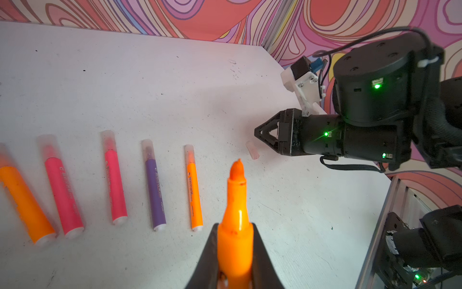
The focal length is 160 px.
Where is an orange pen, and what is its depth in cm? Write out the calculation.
Position in the image: (234, 234)
Edge pixels: (219, 223), (251, 223)
Apparent size = 251 − 219 = 32 px
Real size ≈ 1.4 cm
Depth = focal length × real size / apparent size = 160 × 1.4 / 32 = 7.0 cm
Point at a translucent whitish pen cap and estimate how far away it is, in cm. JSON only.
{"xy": [47, 141], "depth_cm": 21.9}
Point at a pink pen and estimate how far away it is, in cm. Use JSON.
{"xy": [68, 210], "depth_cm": 18.3}
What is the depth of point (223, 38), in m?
0.651
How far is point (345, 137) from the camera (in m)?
0.206
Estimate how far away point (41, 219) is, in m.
0.172
